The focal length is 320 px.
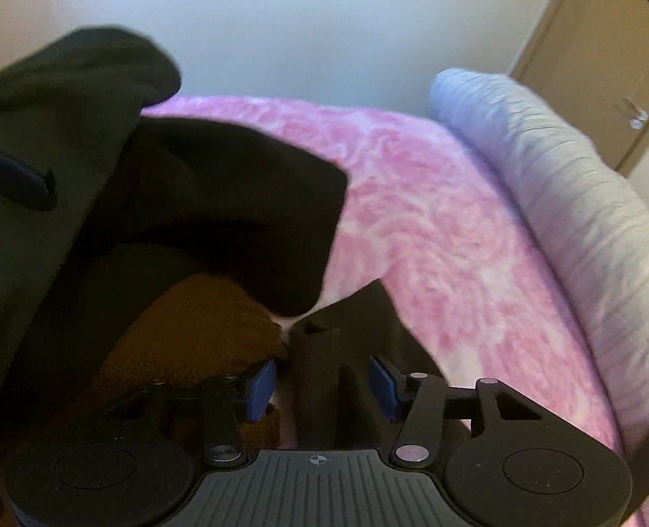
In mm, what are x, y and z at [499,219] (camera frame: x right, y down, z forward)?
(188, -50, 303)

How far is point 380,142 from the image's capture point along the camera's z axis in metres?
0.314

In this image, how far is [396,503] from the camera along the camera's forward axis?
40 mm

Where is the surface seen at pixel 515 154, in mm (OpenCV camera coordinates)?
(250, -146, 343)

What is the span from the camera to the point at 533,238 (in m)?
0.319

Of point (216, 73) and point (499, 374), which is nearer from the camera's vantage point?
point (499, 374)

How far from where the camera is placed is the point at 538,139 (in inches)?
12.60

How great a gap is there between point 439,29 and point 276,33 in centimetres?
63.6

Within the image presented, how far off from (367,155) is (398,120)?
13.5 cm

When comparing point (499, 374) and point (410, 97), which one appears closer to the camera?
point (499, 374)

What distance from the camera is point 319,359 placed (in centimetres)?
11.2

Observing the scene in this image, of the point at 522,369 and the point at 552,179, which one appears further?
the point at 552,179

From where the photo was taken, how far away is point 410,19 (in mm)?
885

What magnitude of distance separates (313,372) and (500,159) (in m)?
0.402

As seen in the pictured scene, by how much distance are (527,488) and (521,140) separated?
424mm

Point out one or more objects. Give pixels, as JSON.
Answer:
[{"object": "garment", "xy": [216, 211]}]

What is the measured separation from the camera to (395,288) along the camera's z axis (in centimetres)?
19.0

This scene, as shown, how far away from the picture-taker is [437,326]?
7.13 inches
